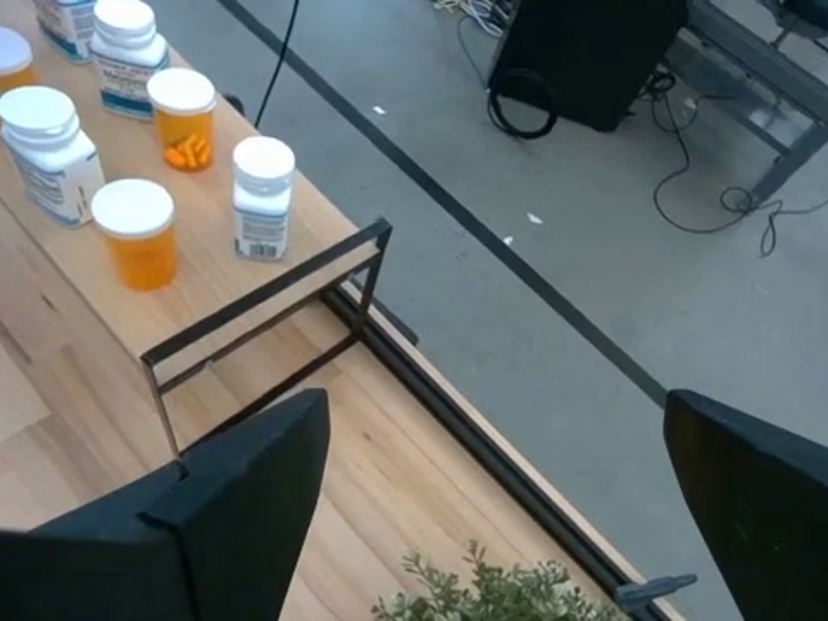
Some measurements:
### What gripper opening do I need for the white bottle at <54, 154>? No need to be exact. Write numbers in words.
five centimetres

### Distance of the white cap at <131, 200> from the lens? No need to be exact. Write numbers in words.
thirty-five centimetres

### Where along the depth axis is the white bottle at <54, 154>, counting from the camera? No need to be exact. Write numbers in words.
thirty-five centimetres

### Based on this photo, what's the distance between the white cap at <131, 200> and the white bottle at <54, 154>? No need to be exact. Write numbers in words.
six centimetres

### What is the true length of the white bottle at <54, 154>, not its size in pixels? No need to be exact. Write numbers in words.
nine centimetres

